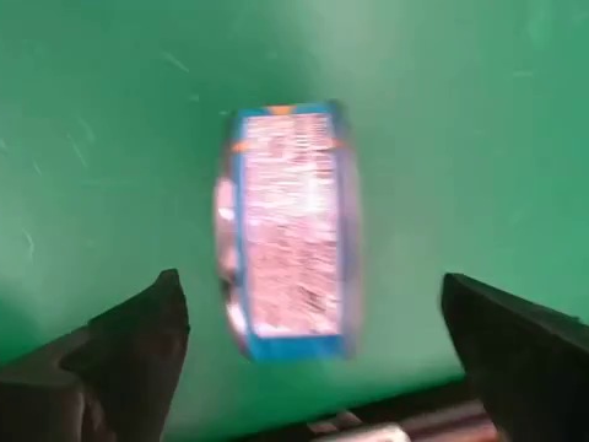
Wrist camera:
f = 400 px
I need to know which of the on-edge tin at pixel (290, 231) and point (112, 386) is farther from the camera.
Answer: The on-edge tin at pixel (290, 231)
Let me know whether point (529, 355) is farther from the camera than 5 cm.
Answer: Yes
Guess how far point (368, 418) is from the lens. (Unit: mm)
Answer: About 208 mm
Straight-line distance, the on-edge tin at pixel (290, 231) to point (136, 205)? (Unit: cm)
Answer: About 10.4 cm
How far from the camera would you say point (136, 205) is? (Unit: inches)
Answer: About 7.1 in
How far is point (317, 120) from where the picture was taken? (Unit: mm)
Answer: About 106 mm
